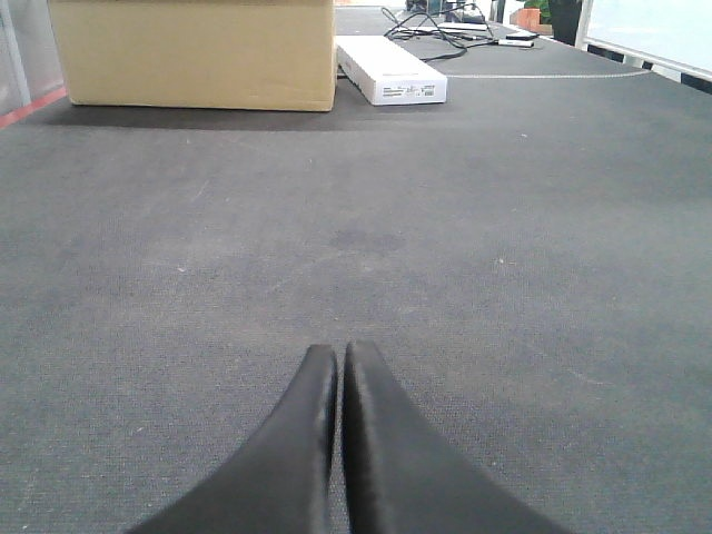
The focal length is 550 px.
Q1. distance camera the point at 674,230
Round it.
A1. 55 centimetres.

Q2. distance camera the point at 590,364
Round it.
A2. 37 centimetres.

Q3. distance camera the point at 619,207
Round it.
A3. 60 centimetres.

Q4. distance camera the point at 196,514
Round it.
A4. 6 centimetres.

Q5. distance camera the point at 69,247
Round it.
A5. 51 centimetres.

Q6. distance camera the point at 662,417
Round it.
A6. 33 centimetres.

